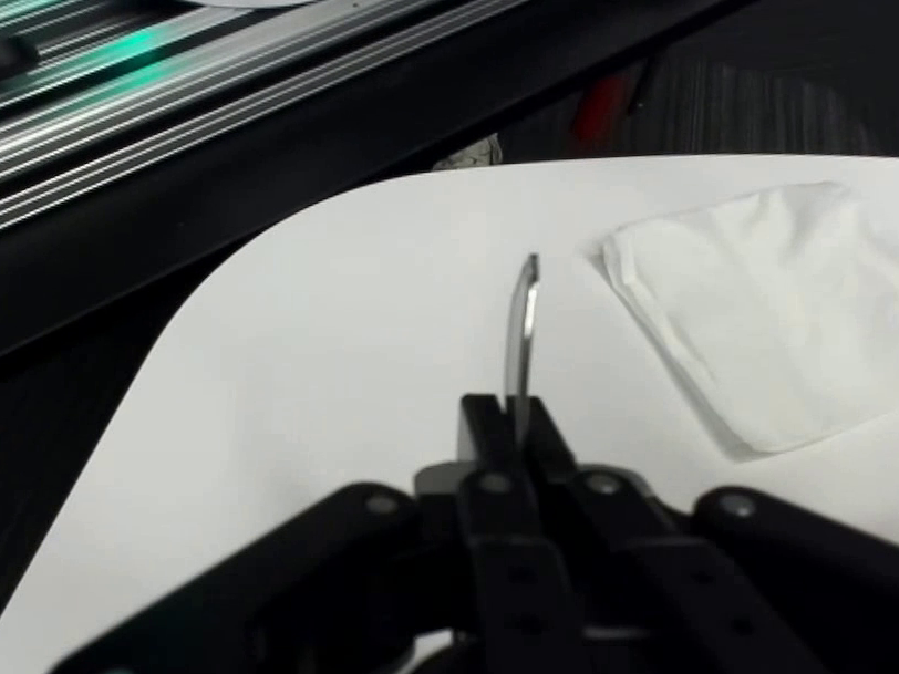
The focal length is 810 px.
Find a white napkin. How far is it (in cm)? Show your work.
Pixel: (794, 317)
Edges: (722, 204), (880, 414)
Size in the image = sqrt((880 - 722)**2 + (414 - 204)**2) = 263 px
Physical size ~ 10.2 cm
Depth = focal length * physical size / size in the image = 810 * 10.2 / 263 = 31.4 cm
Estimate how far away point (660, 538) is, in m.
0.108
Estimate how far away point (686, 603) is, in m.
0.092
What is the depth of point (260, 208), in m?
0.337
